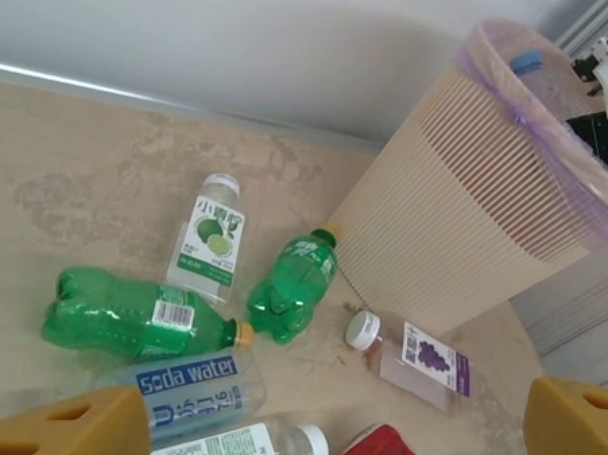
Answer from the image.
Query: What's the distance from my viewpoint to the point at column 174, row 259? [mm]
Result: That's 470 mm.
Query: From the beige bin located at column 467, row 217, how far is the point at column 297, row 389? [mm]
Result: The distance is about 232 mm.
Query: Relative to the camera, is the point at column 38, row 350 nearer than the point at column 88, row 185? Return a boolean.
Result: true
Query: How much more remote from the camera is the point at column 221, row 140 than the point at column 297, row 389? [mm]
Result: 161 mm more distance.
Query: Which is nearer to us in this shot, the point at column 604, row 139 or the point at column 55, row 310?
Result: The point at column 55, row 310.
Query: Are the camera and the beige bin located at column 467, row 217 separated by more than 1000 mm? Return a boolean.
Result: false
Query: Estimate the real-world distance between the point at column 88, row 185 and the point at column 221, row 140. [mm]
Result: About 192 mm.
